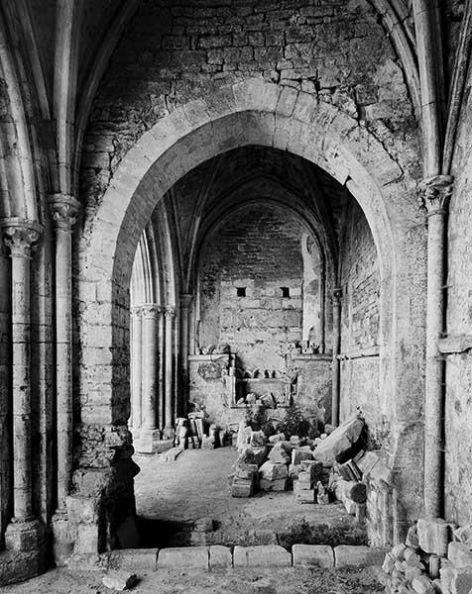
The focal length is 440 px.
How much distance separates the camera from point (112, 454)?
438cm

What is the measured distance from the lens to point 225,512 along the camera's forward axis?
5.48m

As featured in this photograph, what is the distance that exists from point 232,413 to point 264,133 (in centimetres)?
738

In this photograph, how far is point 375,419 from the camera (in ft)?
20.5

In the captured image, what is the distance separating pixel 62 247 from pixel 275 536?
3.78 metres

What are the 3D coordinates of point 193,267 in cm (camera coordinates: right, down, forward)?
(-105, -73, 1082)

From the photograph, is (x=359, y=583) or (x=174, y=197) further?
(x=174, y=197)

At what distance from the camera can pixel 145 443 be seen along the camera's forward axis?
9.24 m

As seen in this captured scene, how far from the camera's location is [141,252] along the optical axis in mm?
9562

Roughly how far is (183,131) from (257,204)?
22.1 ft

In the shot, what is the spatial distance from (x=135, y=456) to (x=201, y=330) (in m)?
3.58

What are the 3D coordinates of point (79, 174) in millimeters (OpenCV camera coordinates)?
(-1618, -1268, 4516)

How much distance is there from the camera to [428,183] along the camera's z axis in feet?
13.0

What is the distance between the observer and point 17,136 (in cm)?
396

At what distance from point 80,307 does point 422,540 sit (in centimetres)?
373

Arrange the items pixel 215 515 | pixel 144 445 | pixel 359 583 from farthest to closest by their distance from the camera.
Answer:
pixel 144 445, pixel 215 515, pixel 359 583

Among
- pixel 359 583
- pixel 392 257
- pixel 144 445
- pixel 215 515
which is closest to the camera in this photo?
pixel 359 583

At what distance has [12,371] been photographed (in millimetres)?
4055

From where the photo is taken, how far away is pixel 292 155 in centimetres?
948

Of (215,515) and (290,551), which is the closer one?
(290,551)

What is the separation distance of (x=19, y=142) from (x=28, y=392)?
231 centimetres

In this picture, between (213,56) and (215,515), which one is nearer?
(213,56)

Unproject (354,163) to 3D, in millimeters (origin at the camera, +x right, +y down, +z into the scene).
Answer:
(1208, -1360, 4445)
